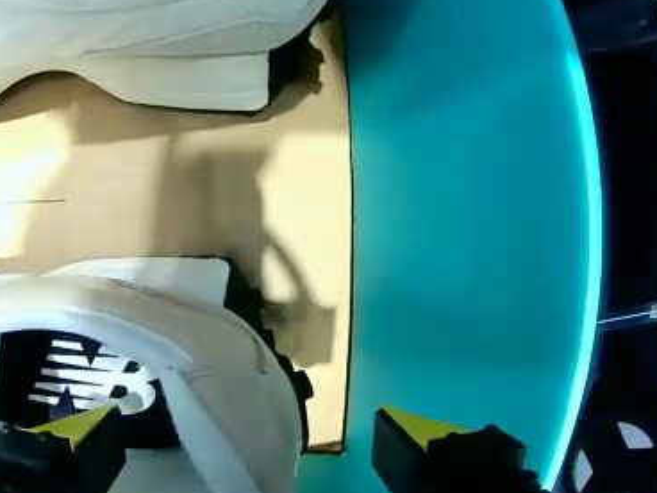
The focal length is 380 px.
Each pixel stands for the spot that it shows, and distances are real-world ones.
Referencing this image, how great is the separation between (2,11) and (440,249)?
0.162 metres

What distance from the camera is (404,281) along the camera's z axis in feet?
0.499

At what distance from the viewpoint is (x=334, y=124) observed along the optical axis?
0.638ft

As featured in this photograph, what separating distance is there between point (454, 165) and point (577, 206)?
0.052 m

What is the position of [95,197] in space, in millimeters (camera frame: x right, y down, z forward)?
(-108, -25, 152)

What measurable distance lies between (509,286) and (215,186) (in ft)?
0.441

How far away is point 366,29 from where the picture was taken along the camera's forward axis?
17.2cm

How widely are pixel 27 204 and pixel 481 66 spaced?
199 mm

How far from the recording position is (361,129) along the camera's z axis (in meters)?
0.184

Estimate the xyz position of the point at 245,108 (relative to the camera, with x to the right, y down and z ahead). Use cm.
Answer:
(-3.6, -6.5, 16.4)

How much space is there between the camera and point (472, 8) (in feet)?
0.338

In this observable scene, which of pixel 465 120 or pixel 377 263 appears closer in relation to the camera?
pixel 465 120

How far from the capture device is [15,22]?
6.7 centimetres

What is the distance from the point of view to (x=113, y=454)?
0.077 metres

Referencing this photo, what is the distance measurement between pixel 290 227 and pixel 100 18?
12.8 centimetres

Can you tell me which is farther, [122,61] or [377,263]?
[377,263]

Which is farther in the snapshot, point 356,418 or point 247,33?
point 356,418

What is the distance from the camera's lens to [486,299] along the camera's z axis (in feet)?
0.356

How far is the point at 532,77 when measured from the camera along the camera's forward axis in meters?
0.086

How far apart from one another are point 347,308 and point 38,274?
0.159 m

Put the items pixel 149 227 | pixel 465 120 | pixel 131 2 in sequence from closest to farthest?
1. pixel 131 2
2. pixel 465 120
3. pixel 149 227

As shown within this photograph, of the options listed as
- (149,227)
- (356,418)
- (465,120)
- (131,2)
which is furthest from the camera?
(356,418)

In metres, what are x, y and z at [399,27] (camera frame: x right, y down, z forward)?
(0.035, -0.096, 0.146)
